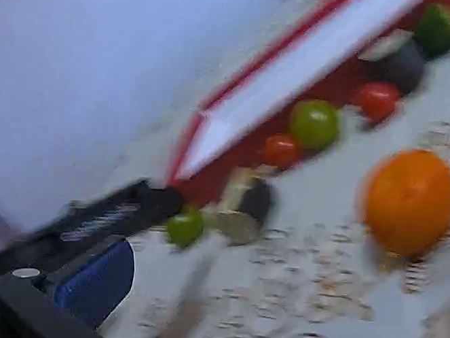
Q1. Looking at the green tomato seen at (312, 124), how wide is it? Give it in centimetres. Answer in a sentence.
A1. A gripper closing on the green tomato seen at (312, 124) needs an opening of about 3 centimetres.

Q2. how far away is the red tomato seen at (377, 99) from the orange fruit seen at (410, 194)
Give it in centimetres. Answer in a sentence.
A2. The straight-line distance between the orange fruit seen at (410, 194) and the red tomato seen at (377, 99) is 12 centimetres.

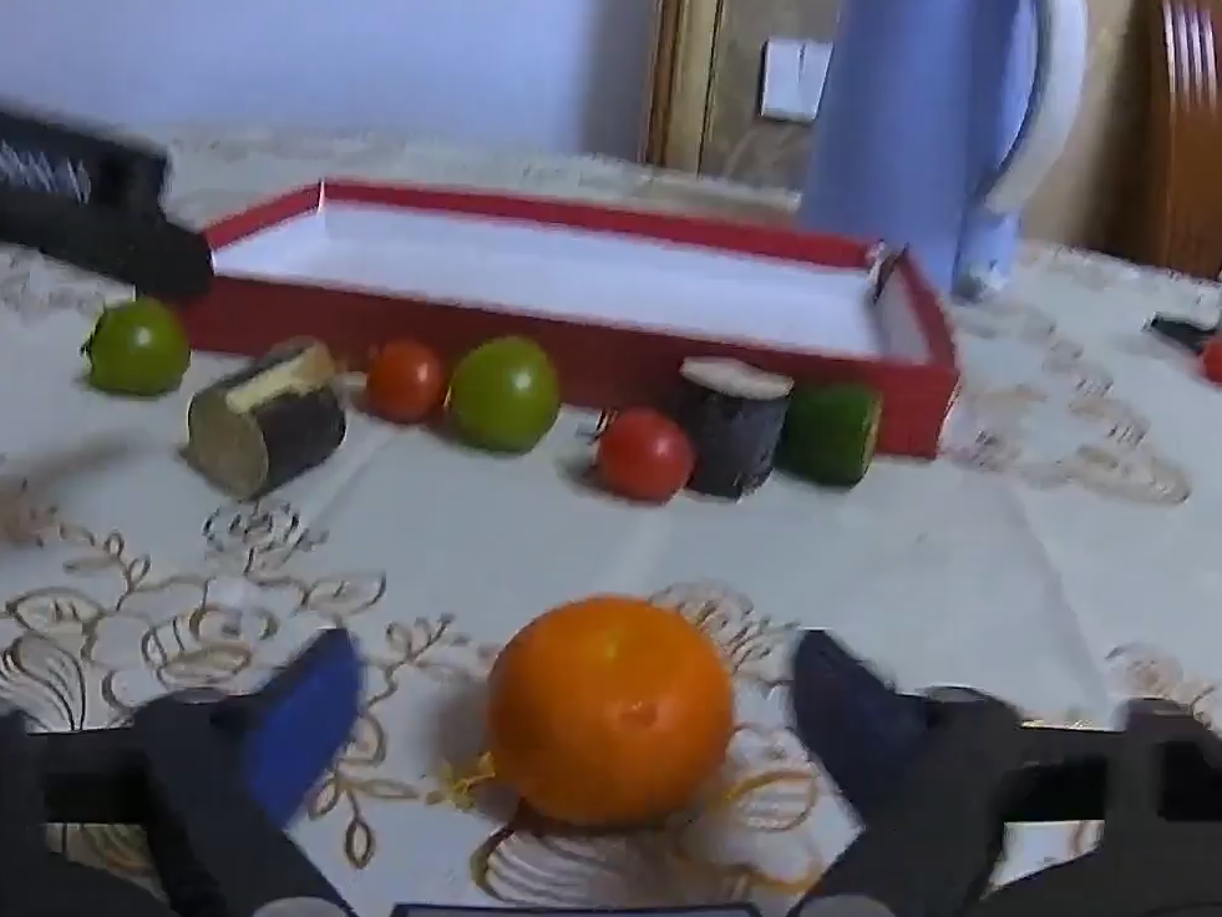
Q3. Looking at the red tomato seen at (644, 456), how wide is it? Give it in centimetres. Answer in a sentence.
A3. A gripper closing on the red tomato seen at (644, 456) needs an opening of about 3 centimetres.

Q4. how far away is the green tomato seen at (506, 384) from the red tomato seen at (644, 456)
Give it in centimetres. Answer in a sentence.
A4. The straight-line distance between the red tomato seen at (644, 456) and the green tomato seen at (506, 384) is 5 centimetres.

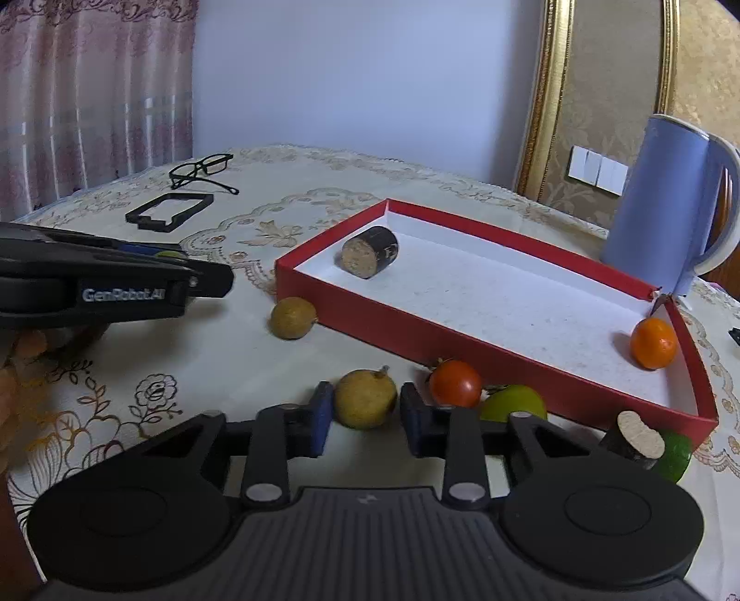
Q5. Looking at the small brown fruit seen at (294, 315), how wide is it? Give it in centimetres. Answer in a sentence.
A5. A gripper closing on the small brown fruit seen at (294, 315) needs an opening of about 3 centimetres.

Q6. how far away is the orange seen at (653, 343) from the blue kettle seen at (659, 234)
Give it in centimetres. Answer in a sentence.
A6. The straight-line distance between the blue kettle seen at (659, 234) and the orange seen at (653, 343) is 20 centimetres.

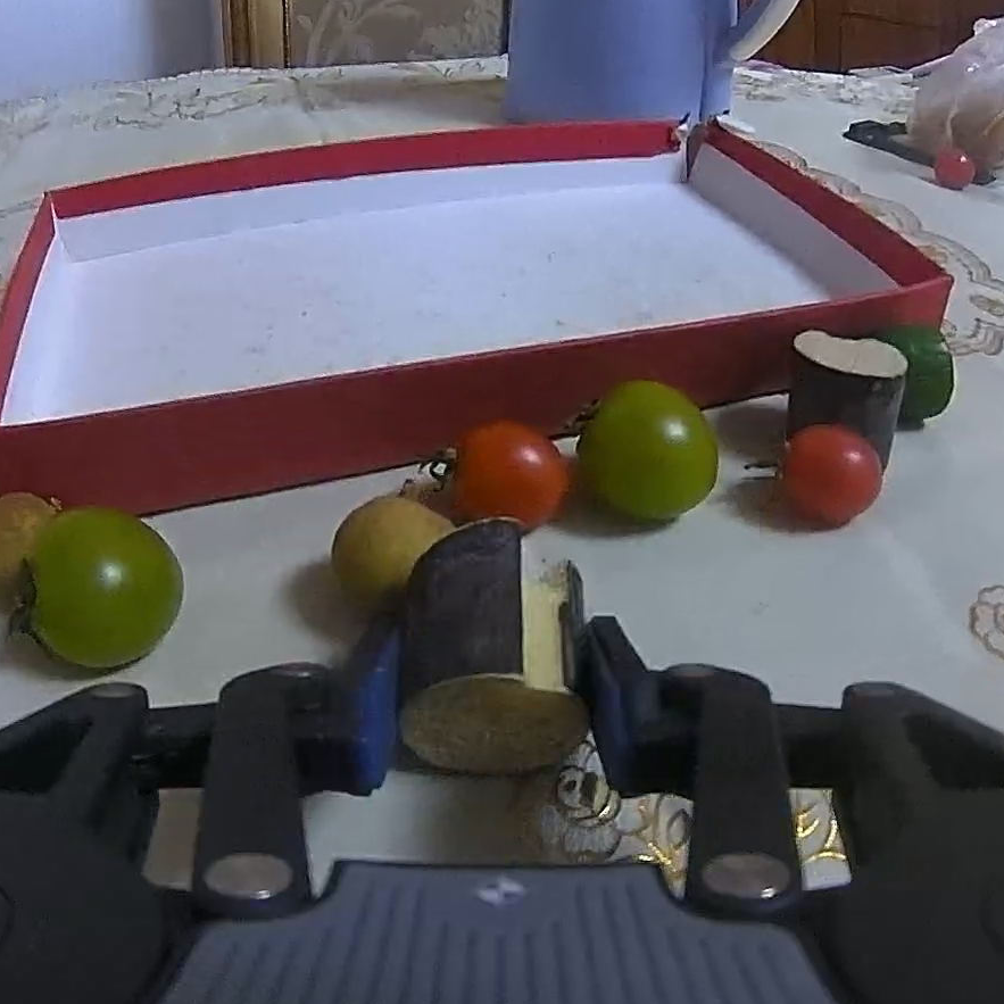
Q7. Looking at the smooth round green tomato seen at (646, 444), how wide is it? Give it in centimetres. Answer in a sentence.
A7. A gripper closing on the smooth round green tomato seen at (646, 444) needs an opening of about 4 centimetres.

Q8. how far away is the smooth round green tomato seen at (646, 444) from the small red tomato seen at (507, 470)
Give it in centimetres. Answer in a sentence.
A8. The straight-line distance between the small red tomato seen at (507, 470) and the smooth round green tomato seen at (646, 444) is 3 centimetres.

